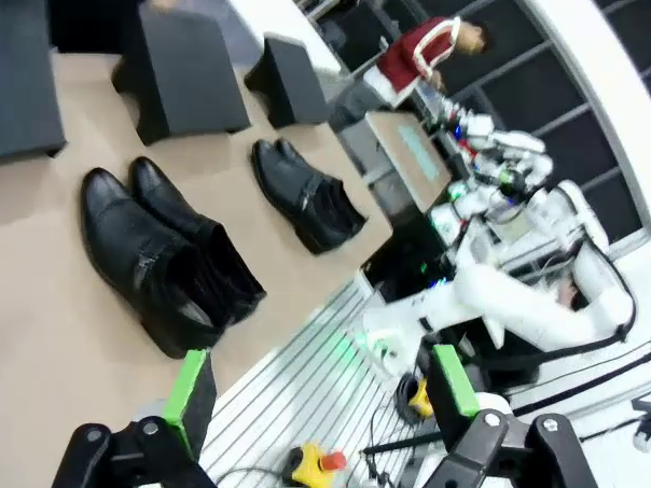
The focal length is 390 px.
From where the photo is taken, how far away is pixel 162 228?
0.425 m

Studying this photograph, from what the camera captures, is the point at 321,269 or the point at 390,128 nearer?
the point at 321,269

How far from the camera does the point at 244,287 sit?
0.490 meters

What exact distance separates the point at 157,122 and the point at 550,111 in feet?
14.099

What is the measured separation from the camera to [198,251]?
436mm

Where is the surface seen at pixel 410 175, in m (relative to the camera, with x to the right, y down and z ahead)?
(0.441, -0.360, 1.988)

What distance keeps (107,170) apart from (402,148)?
6.147 feet

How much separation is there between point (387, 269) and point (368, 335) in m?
1.211

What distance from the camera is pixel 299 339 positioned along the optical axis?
33.51 inches

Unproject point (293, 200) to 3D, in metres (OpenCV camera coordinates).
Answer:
(-0.060, -0.082, 0.740)

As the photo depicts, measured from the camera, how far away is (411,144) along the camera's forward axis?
2356mm

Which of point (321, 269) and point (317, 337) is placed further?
point (317, 337)

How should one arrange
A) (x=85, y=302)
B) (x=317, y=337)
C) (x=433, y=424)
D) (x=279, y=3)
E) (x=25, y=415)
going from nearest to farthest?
(x=25, y=415) < (x=85, y=302) < (x=317, y=337) < (x=433, y=424) < (x=279, y=3)

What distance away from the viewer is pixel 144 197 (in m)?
0.477

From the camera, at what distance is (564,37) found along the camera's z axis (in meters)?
3.034

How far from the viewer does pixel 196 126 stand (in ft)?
1.909

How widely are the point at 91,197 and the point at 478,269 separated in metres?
0.791

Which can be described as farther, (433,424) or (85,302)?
(433,424)

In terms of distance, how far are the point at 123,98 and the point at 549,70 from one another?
4.334 meters

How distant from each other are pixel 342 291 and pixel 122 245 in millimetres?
718

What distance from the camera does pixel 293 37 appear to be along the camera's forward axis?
1365 mm

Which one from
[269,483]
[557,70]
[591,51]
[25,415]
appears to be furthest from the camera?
[557,70]

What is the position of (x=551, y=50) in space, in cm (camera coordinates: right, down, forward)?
(245.0, -211.1, 337.8)
